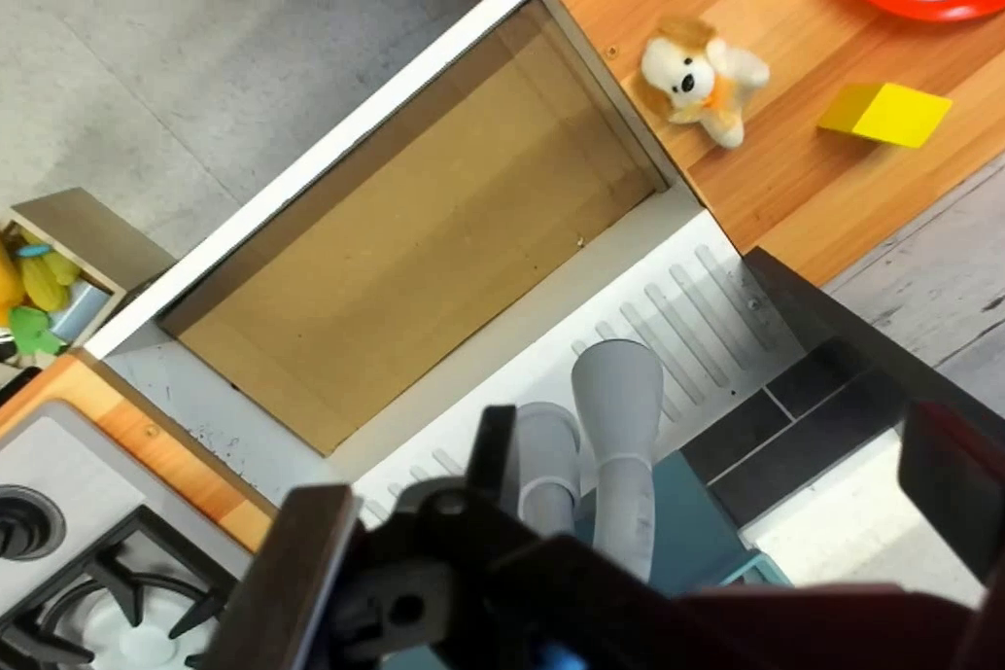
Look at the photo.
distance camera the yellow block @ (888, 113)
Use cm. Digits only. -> 35
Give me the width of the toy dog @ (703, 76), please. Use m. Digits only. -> 0.06
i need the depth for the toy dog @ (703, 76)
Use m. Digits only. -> 0.34
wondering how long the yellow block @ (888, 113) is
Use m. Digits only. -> 0.05
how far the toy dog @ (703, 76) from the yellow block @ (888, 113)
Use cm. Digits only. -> 9
